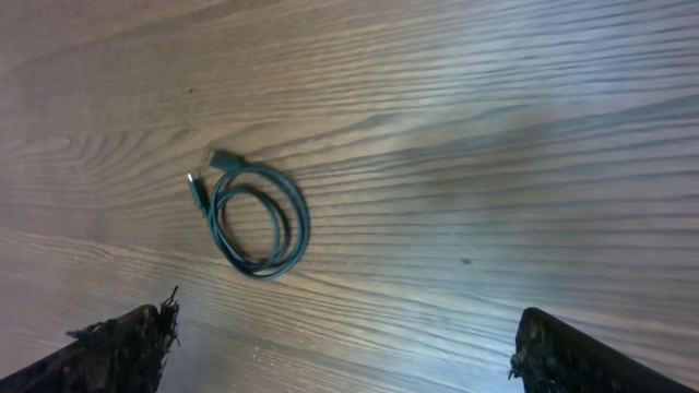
From the lens, the surface at (589, 227) is about 7.7 in away.
The estimated depth of the surface at (259, 281) from the camera is 12.2 in.
The estimated depth of the surface at (343, 224) from the camera is 10.3 in.
The actual distance between the surface at (343, 224) and the surface at (259, 281) is close to 4.0 in.
